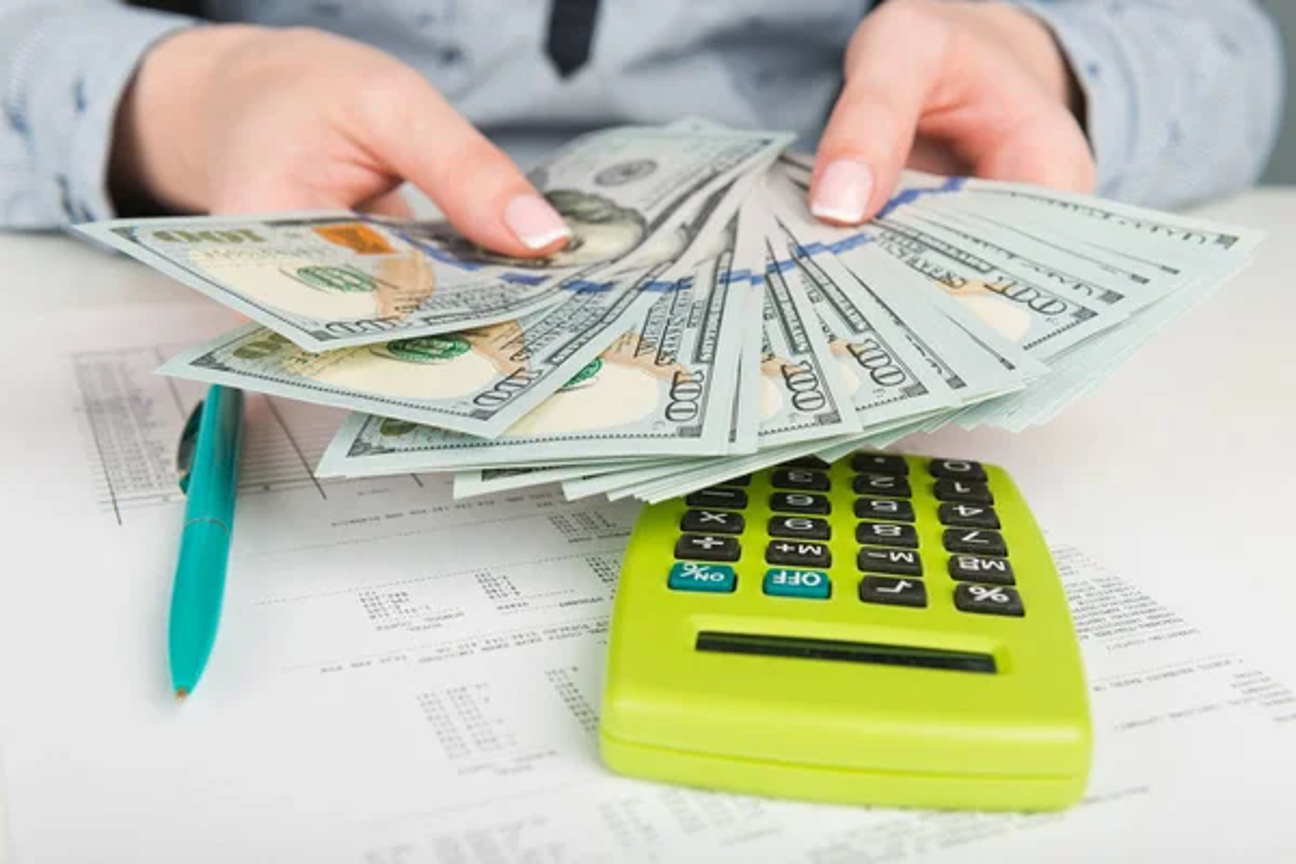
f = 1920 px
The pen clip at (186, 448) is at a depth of 41 centimeters.
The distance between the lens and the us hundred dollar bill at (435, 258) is 47 centimeters.
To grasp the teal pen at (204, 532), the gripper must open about 1 centimeter.
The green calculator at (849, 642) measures 8 centimeters across.
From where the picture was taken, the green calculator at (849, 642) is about 34 centimeters away.
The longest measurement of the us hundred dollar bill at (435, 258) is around 16 centimeters.
